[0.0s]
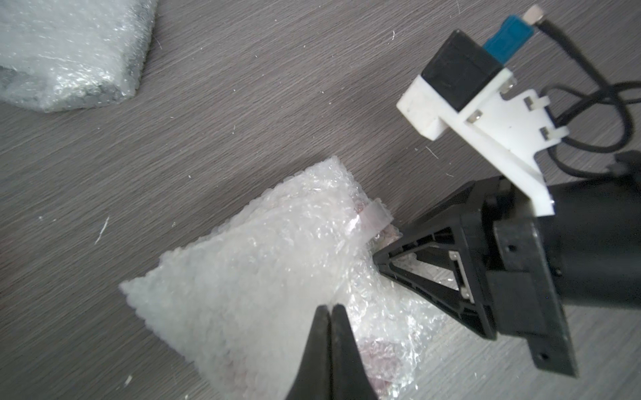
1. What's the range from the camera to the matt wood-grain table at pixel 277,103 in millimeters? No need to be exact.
228 millimeters.
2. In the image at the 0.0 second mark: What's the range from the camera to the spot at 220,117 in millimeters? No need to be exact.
223 millimeters.
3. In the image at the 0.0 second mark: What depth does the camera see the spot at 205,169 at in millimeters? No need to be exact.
210 millimeters.
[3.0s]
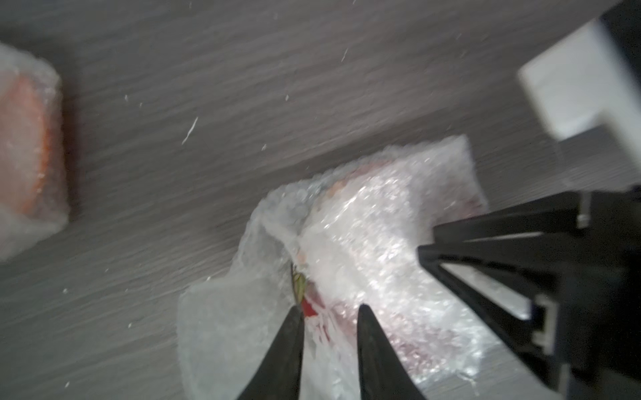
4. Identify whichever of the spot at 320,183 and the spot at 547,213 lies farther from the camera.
The spot at 320,183.
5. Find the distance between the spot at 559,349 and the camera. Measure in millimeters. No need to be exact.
84 millimeters.
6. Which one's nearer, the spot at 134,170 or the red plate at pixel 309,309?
The red plate at pixel 309,309.
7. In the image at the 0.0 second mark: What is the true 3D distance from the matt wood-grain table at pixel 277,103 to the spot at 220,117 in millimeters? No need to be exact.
57 millimeters.
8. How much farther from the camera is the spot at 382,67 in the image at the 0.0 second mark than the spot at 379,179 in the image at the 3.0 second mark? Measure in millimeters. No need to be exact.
89 millimeters.
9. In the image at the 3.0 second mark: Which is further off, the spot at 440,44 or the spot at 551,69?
The spot at 440,44.
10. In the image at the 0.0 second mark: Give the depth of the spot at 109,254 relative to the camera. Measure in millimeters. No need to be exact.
190 millimeters.
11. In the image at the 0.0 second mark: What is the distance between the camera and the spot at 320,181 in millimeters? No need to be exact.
173 millimeters.
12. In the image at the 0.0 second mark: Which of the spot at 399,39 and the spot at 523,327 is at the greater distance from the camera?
The spot at 399,39.
